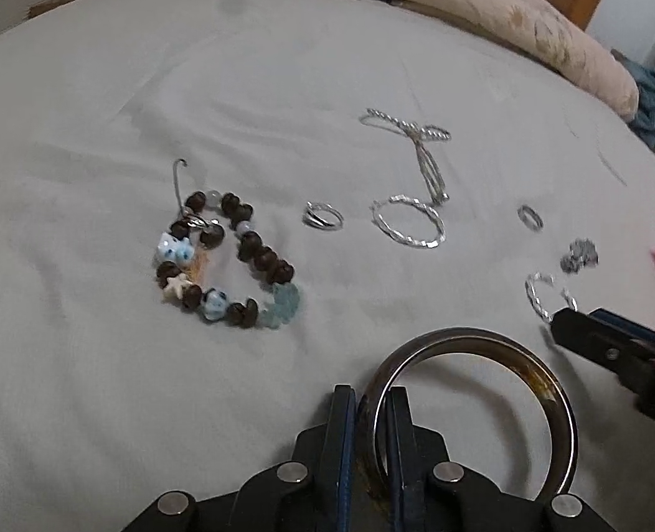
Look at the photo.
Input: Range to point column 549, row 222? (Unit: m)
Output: Roughly 0.247 metres
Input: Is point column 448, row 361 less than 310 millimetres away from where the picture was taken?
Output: Yep
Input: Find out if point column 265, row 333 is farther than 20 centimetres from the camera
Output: Nope
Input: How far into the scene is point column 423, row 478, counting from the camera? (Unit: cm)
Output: Roughly 7.5 centimetres
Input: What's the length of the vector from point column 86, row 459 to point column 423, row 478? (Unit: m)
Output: Roughly 0.100 metres
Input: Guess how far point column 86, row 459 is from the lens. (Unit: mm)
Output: Roughly 91 millimetres
